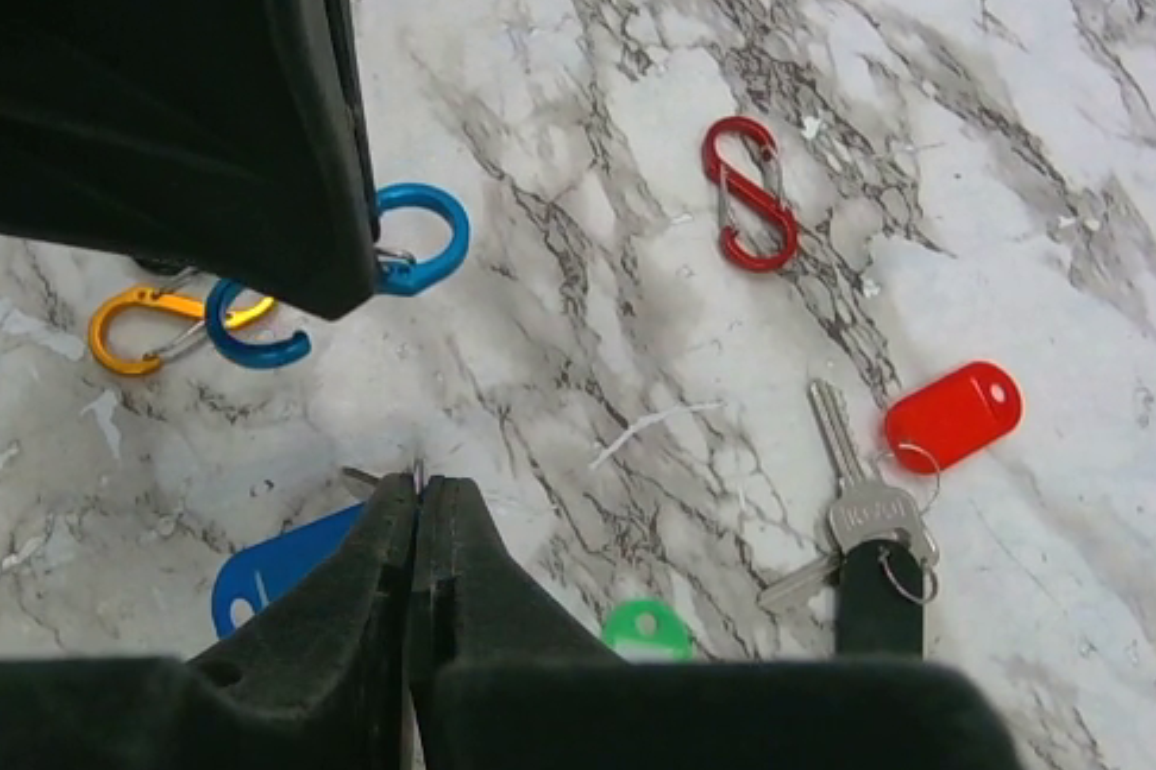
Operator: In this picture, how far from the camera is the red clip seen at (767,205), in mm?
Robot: It's 272 millimetres away.
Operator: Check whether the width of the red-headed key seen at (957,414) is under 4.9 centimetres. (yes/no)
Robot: Yes
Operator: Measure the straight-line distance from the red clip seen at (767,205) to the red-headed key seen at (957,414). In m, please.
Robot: Around 0.079 metres, point to point.
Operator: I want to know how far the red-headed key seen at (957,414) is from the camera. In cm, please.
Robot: Estimated at 26.0 centimetres.
